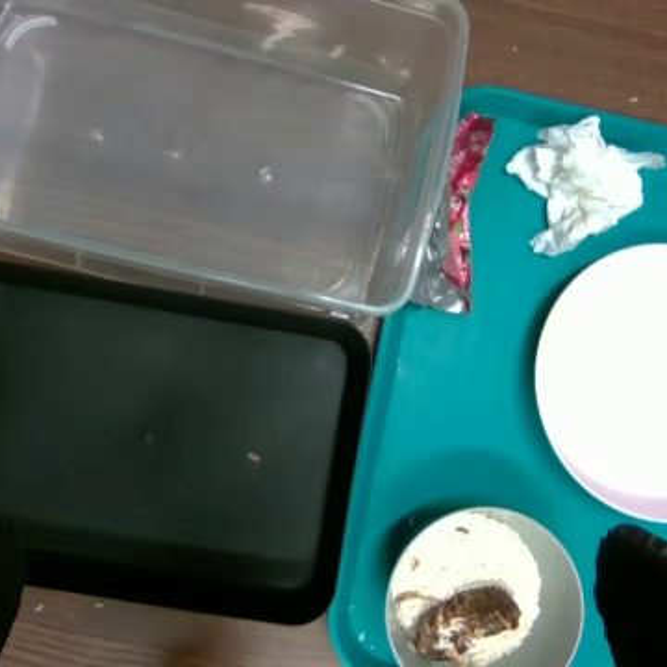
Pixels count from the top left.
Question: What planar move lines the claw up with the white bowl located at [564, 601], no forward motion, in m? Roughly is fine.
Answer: 0.16 m right, then 0.24 m down.

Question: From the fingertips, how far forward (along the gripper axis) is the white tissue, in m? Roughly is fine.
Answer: Approximately 0.34 m.

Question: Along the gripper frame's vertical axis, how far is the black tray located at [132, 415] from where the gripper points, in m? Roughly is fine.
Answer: 0.15 m down.

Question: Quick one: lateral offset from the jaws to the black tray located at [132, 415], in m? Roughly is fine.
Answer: 0.12 m left.

